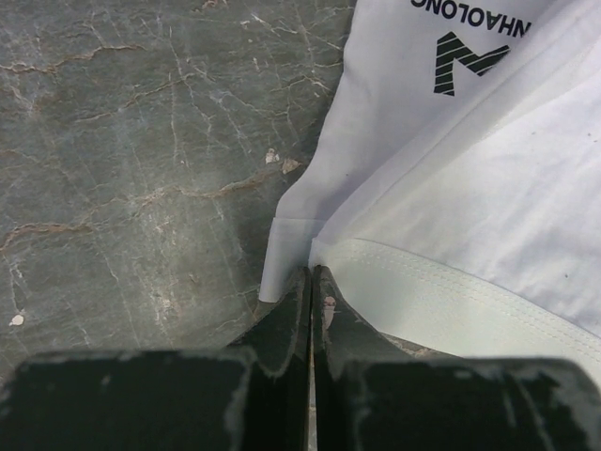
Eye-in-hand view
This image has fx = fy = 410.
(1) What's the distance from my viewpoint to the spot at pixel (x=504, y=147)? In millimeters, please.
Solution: The camera is 151 mm from the spot at pixel (x=504, y=147).
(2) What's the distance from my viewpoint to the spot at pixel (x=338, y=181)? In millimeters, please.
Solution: The camera is 149 mm from the spot at pixel (x=338, y=181).
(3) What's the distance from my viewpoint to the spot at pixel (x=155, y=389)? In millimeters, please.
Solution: The camera is 32 mm from the spot at pixel (x=155, y=389).
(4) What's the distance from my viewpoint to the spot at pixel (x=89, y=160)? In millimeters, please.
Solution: The camera is 143 mm from the spot at pixel (x=89, y=160).
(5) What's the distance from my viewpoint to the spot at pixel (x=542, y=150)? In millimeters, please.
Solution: The camera is 152 mm from the spot at pixel (x=542, y=150).
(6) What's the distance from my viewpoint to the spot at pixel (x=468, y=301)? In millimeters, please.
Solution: The camera is 159 mm from the spot at pixel (x=468, y=301).
